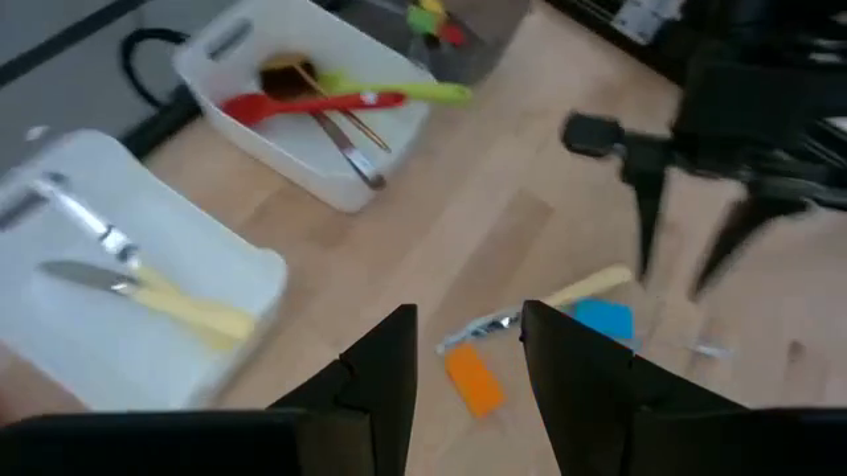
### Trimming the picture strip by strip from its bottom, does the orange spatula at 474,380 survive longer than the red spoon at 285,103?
No.

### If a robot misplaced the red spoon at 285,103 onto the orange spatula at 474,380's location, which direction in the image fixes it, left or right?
Left.

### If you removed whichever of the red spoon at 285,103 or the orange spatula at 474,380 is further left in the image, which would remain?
The orange spatula.

